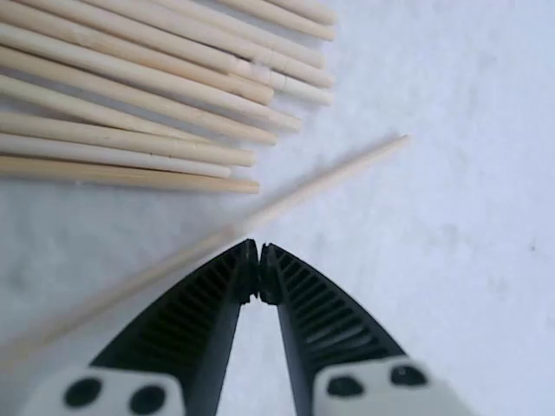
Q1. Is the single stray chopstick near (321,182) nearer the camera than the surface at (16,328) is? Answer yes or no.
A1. No.

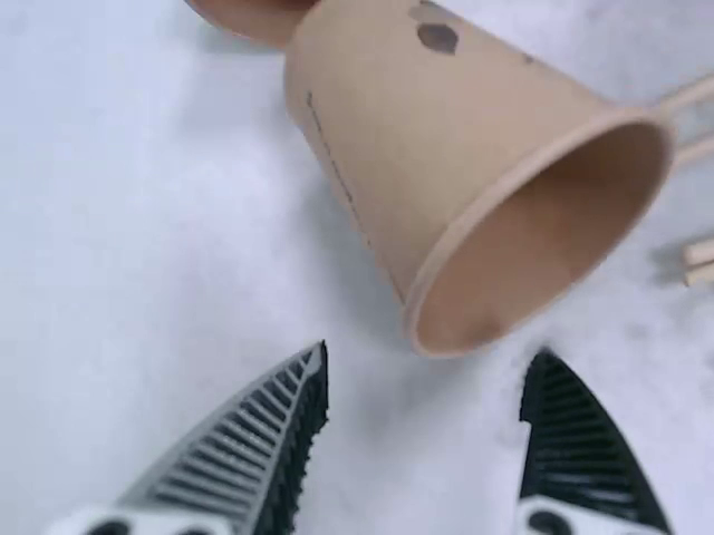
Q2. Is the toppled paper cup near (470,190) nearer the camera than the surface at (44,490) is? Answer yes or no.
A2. Yes.

